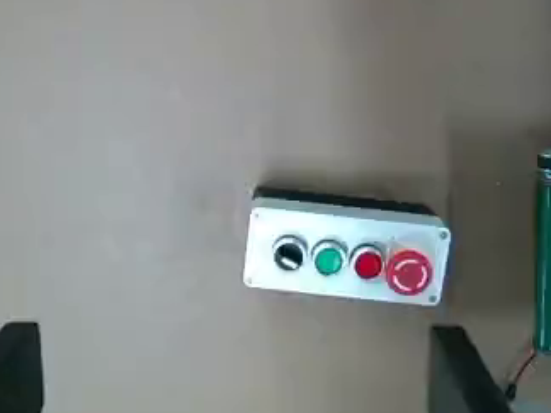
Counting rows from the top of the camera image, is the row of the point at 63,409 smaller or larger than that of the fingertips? The row number is larger for the point at 63,409.
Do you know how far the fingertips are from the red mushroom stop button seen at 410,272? Around 409 millimeters to the red mushroom stop button seen at 410,272.
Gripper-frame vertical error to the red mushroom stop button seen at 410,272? The up/down move of the end effector in its own frame that lines it up with the red mushroom stop button seen at 410,272 is 121 millimeters down.
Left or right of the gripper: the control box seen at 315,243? Right!
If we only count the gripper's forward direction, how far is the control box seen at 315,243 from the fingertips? Around 390 millimeters to go.
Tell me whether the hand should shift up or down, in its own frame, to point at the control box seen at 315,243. For pointing at the control box seen at 315,243, the required vertical shift in the gripper frame is down.
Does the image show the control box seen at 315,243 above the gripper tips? Yes.
